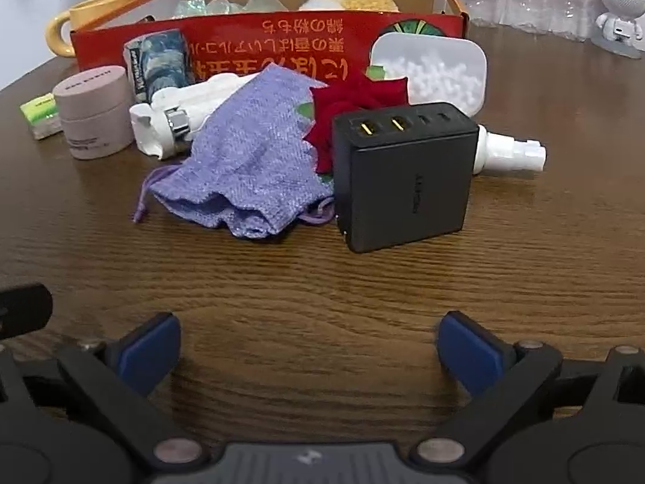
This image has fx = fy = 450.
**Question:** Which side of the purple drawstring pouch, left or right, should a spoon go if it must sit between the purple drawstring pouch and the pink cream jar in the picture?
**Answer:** Left

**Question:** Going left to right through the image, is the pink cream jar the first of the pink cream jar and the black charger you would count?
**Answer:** Yes

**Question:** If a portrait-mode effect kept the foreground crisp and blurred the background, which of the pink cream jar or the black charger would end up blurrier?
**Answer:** The pink cream jar

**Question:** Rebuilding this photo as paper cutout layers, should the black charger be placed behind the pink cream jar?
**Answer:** No

